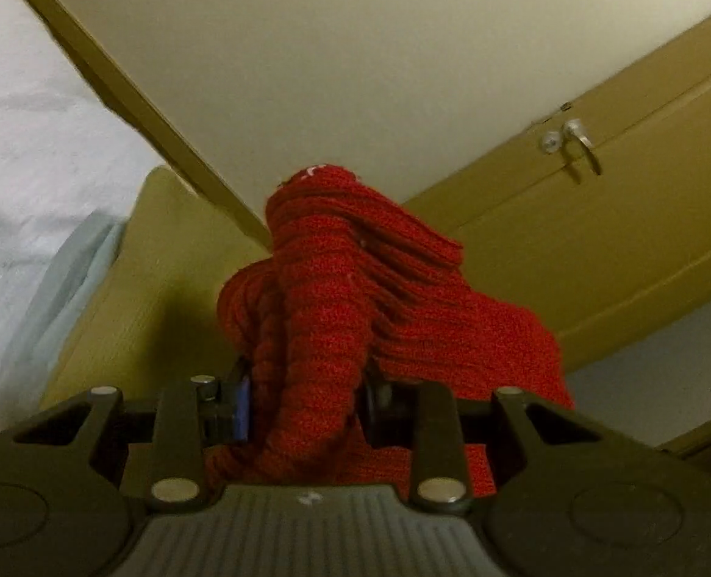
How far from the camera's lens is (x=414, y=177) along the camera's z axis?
1.199 m

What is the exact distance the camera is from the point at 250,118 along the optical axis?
3.796 feet

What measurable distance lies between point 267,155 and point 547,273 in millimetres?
871

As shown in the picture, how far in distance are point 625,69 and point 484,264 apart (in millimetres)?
684

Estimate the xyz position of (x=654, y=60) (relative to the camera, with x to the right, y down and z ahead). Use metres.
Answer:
(0.787, -0.561, 0.865)

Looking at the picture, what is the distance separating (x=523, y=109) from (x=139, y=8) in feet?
3.549

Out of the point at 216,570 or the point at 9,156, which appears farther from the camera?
the point at 9,156

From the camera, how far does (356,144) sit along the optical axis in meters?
1.164

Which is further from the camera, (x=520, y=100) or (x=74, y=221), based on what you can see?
(x=520, y=100)

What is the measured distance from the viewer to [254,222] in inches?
52.84

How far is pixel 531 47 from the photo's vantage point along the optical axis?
0.949 metres

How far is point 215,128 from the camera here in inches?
46.76

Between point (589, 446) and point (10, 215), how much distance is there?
358 mm

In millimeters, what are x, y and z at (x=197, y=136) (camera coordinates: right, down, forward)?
(-453, -442, 1209)

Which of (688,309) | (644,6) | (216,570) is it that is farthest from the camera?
(688,309)

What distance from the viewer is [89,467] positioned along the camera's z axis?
0.062 metres

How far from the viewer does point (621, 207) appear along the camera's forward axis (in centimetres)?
107.5

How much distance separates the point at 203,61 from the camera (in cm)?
107.3

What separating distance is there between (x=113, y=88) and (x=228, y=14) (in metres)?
0.445

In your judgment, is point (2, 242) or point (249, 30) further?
point (249, 30)

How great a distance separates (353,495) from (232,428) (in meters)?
0.046

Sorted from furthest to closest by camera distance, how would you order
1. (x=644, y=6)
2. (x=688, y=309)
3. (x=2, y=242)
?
1. (x=688, y=309)
2. (x=644, y=6)
3. (x=2, y=242)

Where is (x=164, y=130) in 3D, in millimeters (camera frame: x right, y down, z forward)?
(-563, -469, 1204)
